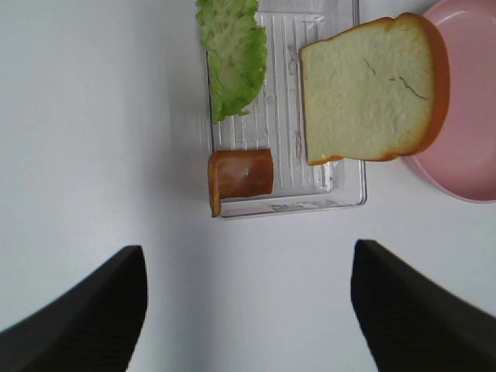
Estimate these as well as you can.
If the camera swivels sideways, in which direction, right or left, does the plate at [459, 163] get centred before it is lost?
right

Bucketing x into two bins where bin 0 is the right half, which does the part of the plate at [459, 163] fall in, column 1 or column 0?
column 0

